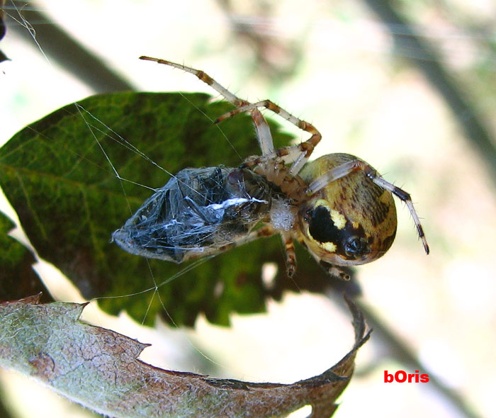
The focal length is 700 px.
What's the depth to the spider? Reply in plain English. That's 3.8 cm.
